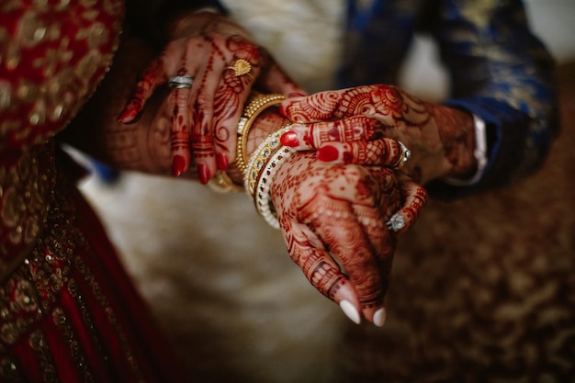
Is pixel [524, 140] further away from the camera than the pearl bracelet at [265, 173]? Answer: Yes.
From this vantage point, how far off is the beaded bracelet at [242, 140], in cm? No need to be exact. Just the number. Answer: 41
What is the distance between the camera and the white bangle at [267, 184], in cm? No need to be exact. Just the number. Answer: 39
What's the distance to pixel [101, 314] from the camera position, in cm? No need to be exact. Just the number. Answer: 43
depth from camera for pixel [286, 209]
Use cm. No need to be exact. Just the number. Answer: 36
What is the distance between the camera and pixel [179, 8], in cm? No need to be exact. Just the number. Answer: 51
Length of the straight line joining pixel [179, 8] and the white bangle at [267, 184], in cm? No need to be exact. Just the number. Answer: 20
